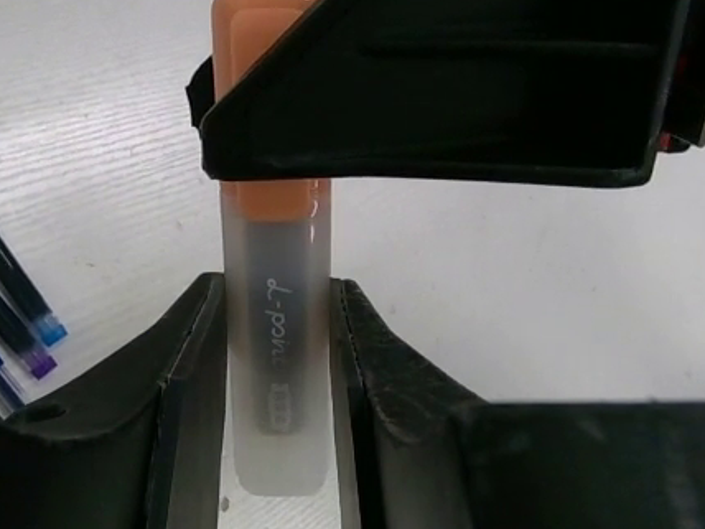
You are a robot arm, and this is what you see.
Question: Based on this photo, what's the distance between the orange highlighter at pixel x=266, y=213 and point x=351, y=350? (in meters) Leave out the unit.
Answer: 0.04

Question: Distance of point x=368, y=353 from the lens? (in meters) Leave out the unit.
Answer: 0.10

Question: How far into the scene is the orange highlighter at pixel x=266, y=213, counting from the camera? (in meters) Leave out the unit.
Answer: 0.13

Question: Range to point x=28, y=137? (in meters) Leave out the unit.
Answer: 0.26

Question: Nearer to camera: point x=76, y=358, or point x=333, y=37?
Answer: point x=333, y=37

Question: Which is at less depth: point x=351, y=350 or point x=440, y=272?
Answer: point x=351, y=350

